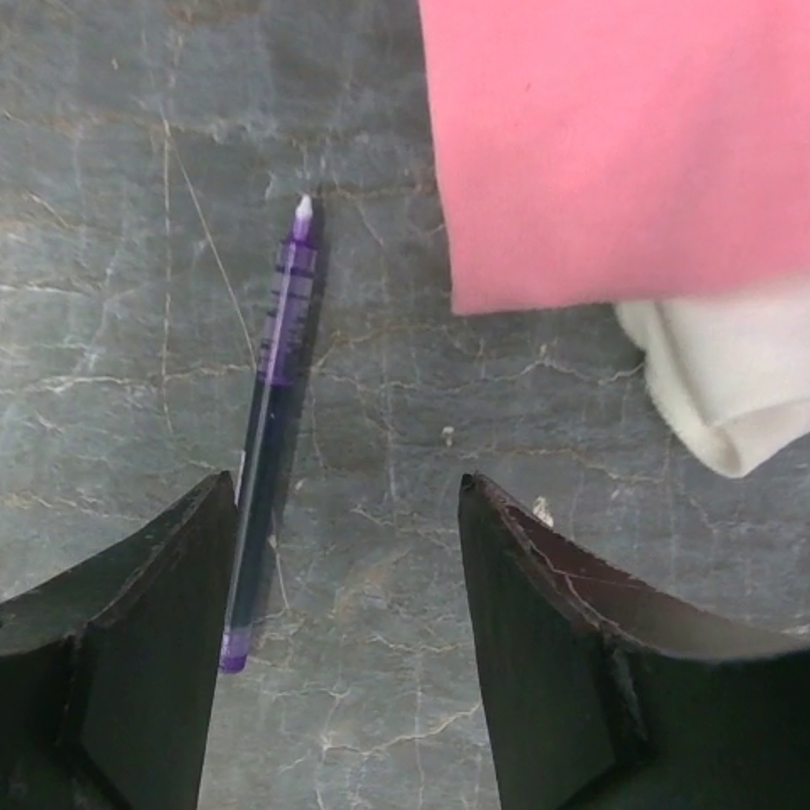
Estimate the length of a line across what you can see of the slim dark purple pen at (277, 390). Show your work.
Physical size ≈ 11.9 cm
Edges: (229, 673), (310, 199)
Size in the image = √((310 − 229)² + (673 − 199)²) = 481 px
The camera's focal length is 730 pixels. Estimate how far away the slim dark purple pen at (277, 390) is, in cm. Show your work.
Distance = focal length × physical size / size in the image = 730 × 11.9 / 481 = 18.1 cm
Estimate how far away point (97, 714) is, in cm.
6.8
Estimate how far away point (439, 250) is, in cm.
18.0
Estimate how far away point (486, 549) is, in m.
0.12
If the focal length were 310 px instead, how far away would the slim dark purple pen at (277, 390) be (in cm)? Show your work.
Distance = focal length × physical size / size in the image = 310 × 11.9 / 481 = 7.7 cm
